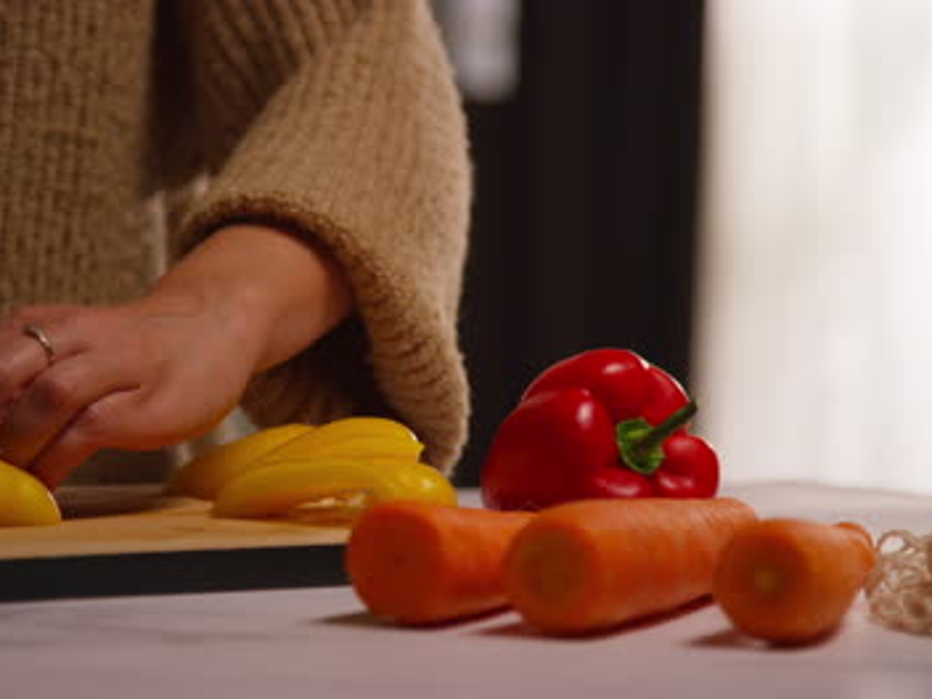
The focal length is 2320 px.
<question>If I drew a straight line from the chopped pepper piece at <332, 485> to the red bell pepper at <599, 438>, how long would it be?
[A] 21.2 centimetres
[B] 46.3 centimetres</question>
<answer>[A] 21.2 centimetres</answer>
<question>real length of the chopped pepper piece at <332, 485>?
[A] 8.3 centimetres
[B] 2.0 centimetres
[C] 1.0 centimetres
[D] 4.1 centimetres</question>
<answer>[A] 8.3 centimetres</answer>
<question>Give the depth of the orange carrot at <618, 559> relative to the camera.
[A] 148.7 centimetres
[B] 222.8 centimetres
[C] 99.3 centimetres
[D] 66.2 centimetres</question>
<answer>[D] 66.2 centimetres</answer>
